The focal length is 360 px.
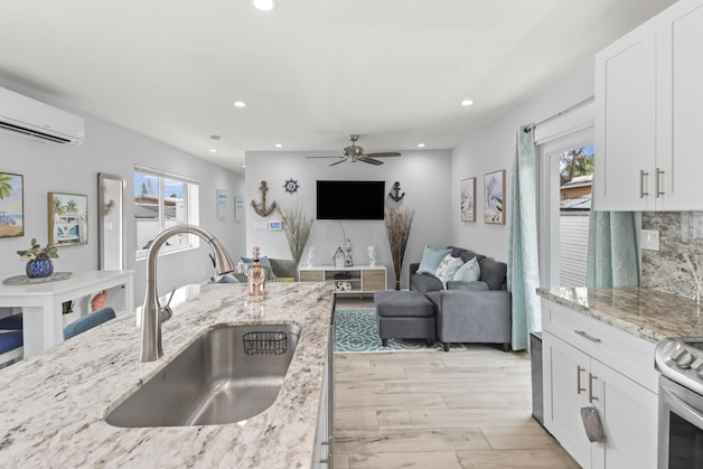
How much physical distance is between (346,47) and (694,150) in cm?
197

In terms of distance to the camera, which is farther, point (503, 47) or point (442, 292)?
point (442, 292)

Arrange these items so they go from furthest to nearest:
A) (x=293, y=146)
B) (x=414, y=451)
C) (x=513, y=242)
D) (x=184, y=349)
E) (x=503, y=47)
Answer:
(x=293, y=146), (x=513, y=242), (x=503, y=47), (x=414, y=451), (x=184, y=349)

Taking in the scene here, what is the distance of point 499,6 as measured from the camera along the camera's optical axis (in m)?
1.99

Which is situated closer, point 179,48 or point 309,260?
point 179,48

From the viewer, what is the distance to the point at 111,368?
40.4 inches

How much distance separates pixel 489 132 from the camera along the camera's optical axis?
4.50m

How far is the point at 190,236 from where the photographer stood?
6.89m

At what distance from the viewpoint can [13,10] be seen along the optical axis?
6.72 ft

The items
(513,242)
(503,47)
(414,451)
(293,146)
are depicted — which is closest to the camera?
(414,451)

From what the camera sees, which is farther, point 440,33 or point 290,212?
point 290,212

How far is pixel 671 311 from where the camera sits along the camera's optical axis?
163cm

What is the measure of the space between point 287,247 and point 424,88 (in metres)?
3.74

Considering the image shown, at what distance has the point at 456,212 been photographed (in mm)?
5799

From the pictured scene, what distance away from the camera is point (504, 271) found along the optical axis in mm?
3694

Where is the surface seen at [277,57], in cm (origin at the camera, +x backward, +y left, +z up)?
(-262, 54, 128)

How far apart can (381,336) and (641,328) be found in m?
2.54

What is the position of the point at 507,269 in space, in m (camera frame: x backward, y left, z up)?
(-3.59, -1.54, -0.34)

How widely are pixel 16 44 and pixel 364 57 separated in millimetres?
2347

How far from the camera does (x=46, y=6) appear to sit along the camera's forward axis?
6.56 ft

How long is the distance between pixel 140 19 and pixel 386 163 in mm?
4349

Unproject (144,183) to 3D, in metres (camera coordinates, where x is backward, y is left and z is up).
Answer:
(-5.47, 3.11, 0.78)

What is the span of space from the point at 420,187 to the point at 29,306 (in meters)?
5.09
